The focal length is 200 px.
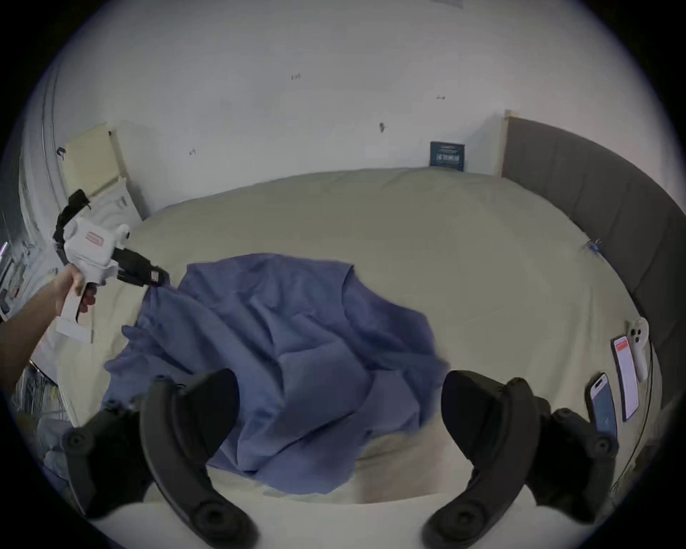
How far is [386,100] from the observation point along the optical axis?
2.048 feet

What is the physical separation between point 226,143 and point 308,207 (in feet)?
2.287

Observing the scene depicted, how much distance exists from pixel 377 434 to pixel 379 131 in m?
0.961

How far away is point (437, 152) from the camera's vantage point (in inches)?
29.48

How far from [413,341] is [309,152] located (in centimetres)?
88.6

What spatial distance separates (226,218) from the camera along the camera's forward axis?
569 mm

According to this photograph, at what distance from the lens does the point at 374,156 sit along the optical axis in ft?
2.618

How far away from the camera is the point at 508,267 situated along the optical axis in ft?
0.869

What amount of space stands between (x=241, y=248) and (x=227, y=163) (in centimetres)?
74.4

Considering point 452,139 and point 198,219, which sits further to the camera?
point 452,139

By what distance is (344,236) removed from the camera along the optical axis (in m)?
0.385

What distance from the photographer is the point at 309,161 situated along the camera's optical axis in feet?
2.710

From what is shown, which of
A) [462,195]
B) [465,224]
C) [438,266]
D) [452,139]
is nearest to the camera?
[438,266]

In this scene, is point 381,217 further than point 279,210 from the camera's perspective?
No

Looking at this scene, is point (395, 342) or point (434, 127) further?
point (434, 127)

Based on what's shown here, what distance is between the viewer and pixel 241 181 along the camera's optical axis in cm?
88.2

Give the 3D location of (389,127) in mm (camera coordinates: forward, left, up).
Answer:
(706, -196, 628)

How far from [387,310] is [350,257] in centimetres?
13.3

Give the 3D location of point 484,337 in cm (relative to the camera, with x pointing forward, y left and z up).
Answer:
(19.8, -16.9, -7.5)

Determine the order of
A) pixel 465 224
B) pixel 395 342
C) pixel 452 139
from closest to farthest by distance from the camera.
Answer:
pixel 395 342 → pixel 465 224 → pixel 452 139

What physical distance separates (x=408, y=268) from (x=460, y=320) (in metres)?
0.112

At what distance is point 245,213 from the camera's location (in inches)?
22.39

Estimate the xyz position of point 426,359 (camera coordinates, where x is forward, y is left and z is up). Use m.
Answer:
(0.191, -0.087, -0.088)
